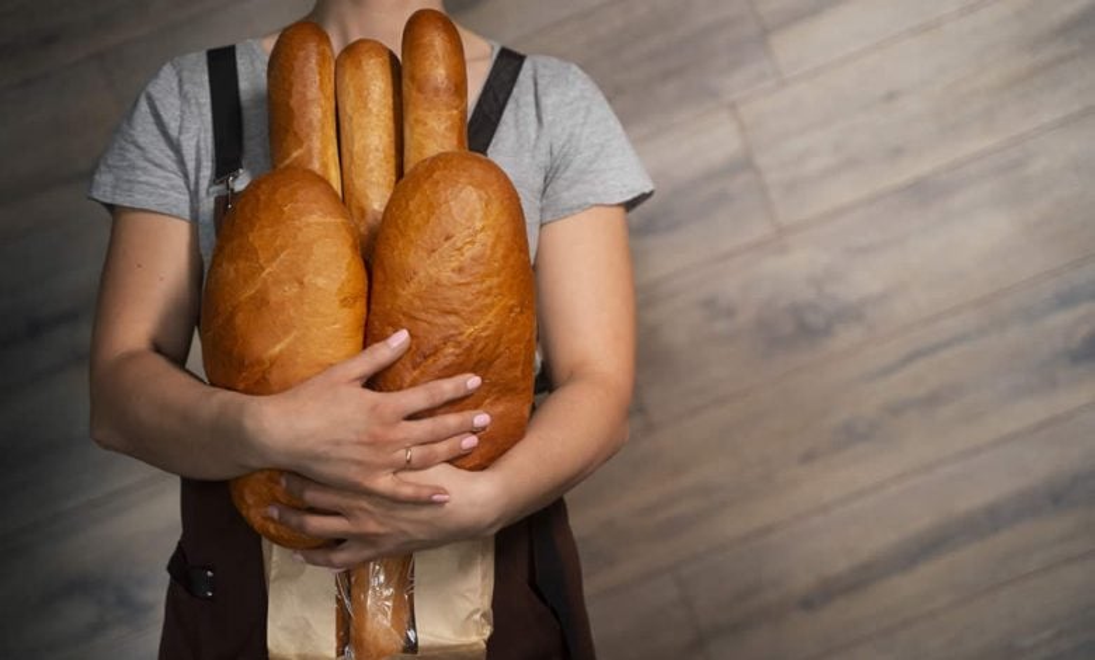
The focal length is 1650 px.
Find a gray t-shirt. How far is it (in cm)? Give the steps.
Pixel: (527, 145)
Edge pixels: (110, 145), (632, 149)
Size in the image = sqrt((632 - 110)**2 + (149 - 145)**2) = 522 px
Physical size ~ 45.0 cm
Distance from the camera = focal length * physical size / size in the image = 1650 * 45.0 / 522 = 142.2 cm
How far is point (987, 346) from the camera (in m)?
2.004
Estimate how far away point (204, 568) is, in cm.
135.8
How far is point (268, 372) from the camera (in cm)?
120.1
